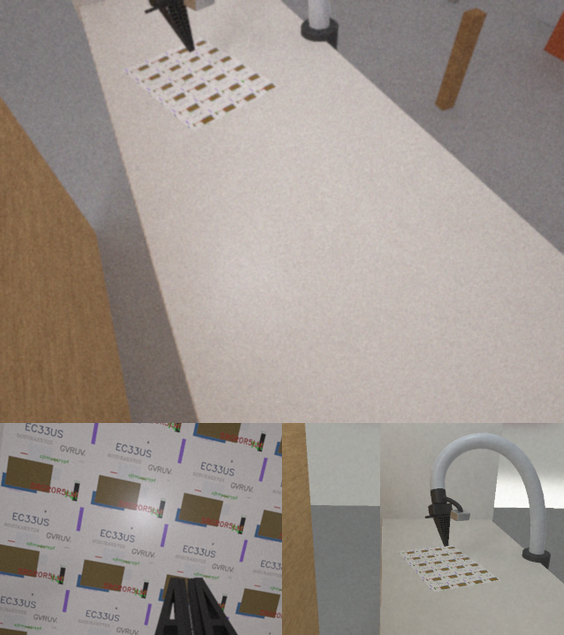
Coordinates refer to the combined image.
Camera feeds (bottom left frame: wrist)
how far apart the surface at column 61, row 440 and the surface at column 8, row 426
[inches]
1.2 inches
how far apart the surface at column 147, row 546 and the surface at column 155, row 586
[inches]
1.0 inches
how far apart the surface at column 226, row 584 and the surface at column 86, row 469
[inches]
4.4 inches
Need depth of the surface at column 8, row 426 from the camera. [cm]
14.5 centimetres
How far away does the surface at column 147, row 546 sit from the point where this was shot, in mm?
152 millimetres
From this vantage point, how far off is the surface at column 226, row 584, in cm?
15.5 centimetres
